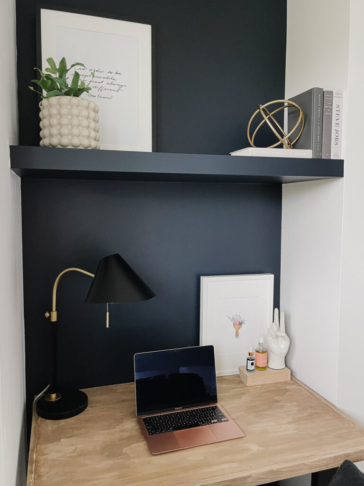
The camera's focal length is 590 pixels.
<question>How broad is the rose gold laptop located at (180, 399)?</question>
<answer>The width of the rose gold laptop located at (180, 399) is 0.28 m.</answer>
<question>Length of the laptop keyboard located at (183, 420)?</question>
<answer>Based on the photo, the length of the laptop keyboard located at (183, 420) is estimated at 0.25 m.</answer>
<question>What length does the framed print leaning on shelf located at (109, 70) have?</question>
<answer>Based on the photo, the length of the framed print leaning on shelf located at (109, 70) is estimated at 0.54 m.</answer>
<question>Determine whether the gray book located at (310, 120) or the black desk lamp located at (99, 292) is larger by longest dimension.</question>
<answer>Comparing the gray book located at (310, 120) with the black desk lamp located at (99, 292) by longest dimension, the larger is the black desk lamp.</answer>
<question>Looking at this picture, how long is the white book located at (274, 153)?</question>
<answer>At its longest, the white book located at (274, 153) measures roughly 0.27 m.</answer>
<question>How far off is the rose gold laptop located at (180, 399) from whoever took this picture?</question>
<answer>In this image, the depth of the rose gold laptop located at (180, 399) is roughly 1.93 m.</answer>
